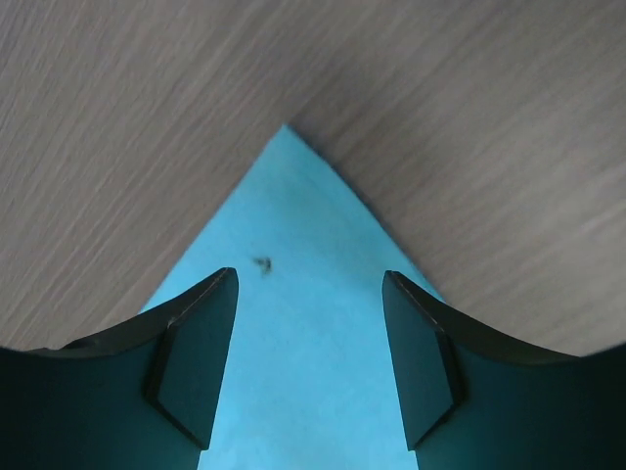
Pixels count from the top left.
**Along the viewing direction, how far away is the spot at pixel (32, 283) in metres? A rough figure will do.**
0.28 meters

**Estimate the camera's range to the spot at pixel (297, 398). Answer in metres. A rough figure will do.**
0.23 meters

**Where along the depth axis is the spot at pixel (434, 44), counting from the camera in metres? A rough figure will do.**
0.16 meters

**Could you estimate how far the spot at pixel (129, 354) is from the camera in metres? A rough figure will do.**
0.07 meters

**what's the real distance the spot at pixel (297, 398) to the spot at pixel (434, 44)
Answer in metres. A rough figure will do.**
0.20 meters

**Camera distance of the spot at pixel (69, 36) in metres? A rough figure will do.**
0.21 meters

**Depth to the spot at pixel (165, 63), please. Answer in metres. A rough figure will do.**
0.20 meters

